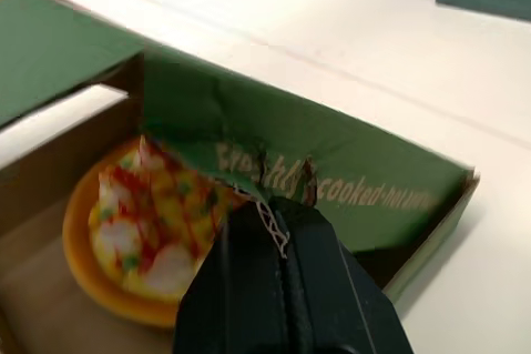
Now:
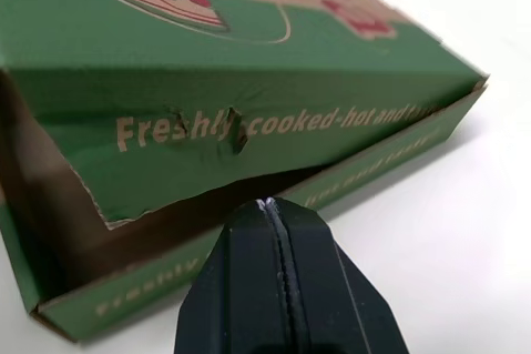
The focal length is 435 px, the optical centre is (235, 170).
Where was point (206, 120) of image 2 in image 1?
moved
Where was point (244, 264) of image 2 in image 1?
on the gripper
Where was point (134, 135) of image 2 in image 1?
moved
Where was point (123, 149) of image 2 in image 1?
moved
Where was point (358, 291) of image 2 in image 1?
on the gripper
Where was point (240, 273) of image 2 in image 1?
on the gripper
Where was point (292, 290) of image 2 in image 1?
on the gripper
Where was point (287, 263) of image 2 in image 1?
on the gripper
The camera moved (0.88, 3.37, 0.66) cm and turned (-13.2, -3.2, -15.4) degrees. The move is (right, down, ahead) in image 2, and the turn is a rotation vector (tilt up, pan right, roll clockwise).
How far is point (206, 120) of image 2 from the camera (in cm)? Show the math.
Match in image 1: it moved, so can't triangulate
Depth: about 10.9 cm
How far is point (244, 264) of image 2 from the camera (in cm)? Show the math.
Match in image 1: it moves with the camera, so can't triangulate
Depth: about 6.6 cm
